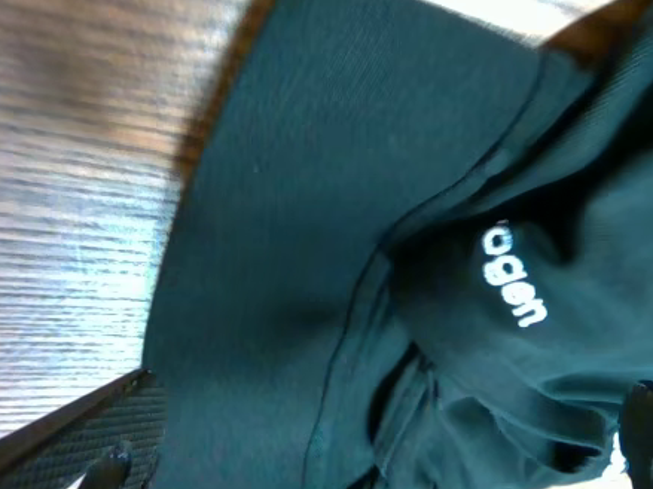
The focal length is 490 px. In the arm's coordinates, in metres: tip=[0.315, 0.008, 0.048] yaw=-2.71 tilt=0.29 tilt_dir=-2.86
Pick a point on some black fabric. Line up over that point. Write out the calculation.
Black fabric: at (432, 165)
Going straight down, the gripper lands at: (342, 262)
Gap right in the picture ≈ 0.022 m
Gap up in the picture ≈ 0.032 m
Picture right, in the arm's axes = (cos(yaw), sin(yaw)) = (cos(-2.71), sin(-2.71)) = (-0.908, -0.418)
Picture up, in the arm's axes = (-sin(yaw), cos(yaw)) = (0.418, -0.908)
Move = gap right × picture right + gap up × picture up = 0.022 × (-0.908, -0.418) + 0.032 × (0.418, -0.908) = (-0.007, -0.038) m
New position = tip + move = (0.315, 0.008) + (-0.007, -0.038) = (0.308, -0.030) m
Length of the move = √((-0.007)² + (-0.038)²) = 0.039 m
Lined up before moving (within 0.02 m)? 0.039 ≥ 0.02, so no
